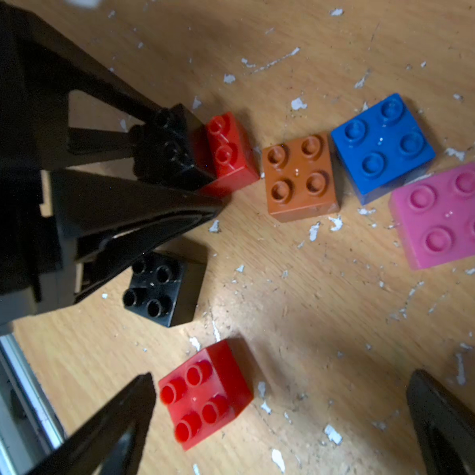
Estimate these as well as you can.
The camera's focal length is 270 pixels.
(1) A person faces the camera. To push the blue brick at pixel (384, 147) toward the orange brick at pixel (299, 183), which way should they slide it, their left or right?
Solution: right
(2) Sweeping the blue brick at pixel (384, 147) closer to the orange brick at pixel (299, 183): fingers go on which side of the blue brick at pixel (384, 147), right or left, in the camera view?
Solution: right
